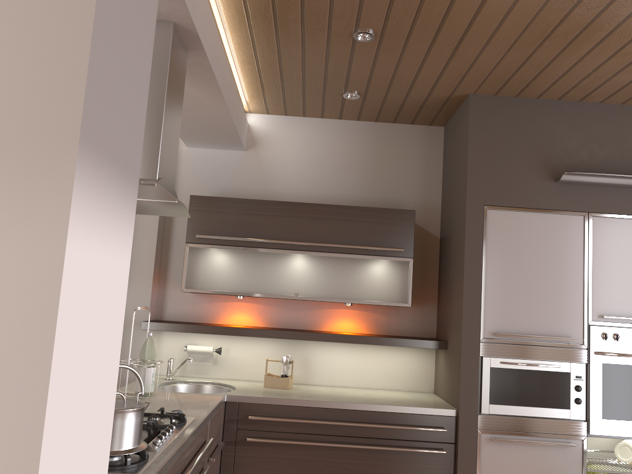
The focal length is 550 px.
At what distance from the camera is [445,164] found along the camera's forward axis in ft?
12.0

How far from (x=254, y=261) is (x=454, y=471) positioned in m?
1.63

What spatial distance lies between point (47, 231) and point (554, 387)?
109 inches

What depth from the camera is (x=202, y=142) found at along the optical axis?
3.58m

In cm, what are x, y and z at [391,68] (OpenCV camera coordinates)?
(40, -90, 291)

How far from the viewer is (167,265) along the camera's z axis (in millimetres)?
3634

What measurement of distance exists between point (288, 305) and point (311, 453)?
0.98 meters

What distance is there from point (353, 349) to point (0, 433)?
2.70 metres

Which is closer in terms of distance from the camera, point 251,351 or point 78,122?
point 78,122

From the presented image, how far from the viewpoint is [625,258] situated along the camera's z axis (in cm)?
309

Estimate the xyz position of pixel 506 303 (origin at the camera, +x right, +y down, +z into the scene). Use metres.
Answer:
(1.06, 0.37, 3.05)

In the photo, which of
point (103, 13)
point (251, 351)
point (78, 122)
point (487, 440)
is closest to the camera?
point (78, 122)

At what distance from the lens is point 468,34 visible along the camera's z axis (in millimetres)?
2514

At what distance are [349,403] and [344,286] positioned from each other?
0.70 meters

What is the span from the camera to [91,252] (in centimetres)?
122

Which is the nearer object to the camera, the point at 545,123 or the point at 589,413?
the point at 589,413

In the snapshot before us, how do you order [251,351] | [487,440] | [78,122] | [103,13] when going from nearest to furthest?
[78,122] → [103,13] → [487,440] → [251,351]

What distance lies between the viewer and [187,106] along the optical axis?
292 cm

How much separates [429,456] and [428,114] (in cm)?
208

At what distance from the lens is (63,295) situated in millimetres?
1097

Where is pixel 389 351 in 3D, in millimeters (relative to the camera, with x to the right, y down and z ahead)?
(484, 751, 3590)

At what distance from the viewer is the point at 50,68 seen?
1.14 metres

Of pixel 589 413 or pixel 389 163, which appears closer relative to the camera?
pixel 589 413
